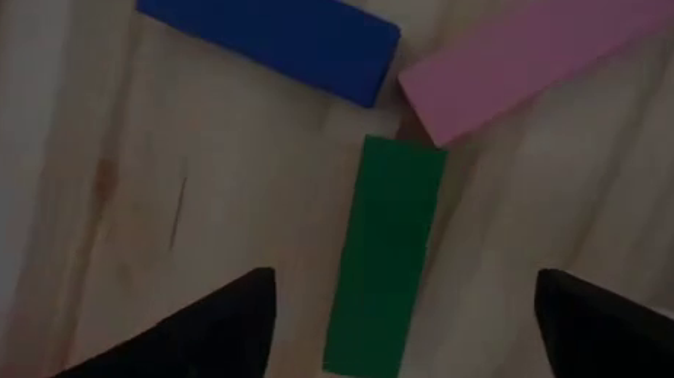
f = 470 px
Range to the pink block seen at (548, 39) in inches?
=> About 5.0 inches
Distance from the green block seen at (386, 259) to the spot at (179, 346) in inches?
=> About 3.1 inches
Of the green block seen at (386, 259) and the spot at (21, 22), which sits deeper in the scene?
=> The spot at (21, 22)
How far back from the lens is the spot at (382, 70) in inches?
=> About 5.3 inches
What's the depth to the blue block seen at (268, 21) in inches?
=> About 5.4 inches
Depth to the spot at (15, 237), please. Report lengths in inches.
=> About 6.8 inches
